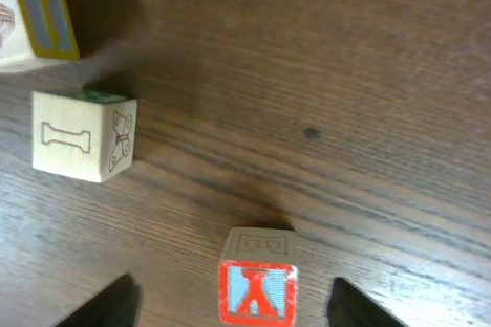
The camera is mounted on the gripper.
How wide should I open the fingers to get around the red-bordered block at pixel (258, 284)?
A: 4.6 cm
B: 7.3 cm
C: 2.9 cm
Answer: C
